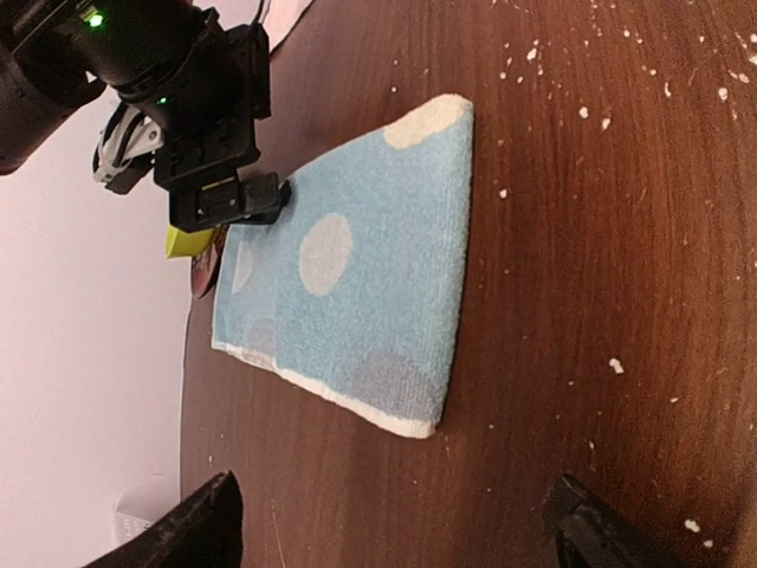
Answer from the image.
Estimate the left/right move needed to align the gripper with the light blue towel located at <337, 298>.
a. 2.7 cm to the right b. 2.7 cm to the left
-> b
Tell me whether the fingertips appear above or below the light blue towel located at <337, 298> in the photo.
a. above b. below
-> b
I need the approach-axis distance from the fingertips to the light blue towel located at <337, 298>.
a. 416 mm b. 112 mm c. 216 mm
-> b
